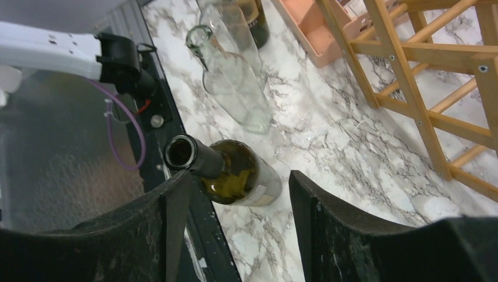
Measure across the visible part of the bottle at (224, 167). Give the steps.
Actual size ≈ 6.8 cm
Edge pixels: (204, 193), (243, 143)
Apparent size = √((243 − 204)² + (193 − 143)²) = 63 px
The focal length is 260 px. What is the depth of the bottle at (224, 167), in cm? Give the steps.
Distance = focal length × actual size / apparent size = 260 × 6.8 / 63 = 28.1 cm
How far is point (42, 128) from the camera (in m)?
0.64
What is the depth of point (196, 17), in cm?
60.1
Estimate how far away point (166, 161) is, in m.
0.19
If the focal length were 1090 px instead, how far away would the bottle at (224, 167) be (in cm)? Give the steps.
Distance = focal length × actual size / apparent size = 1090 × 6.8 / 63 = 117.7 cm
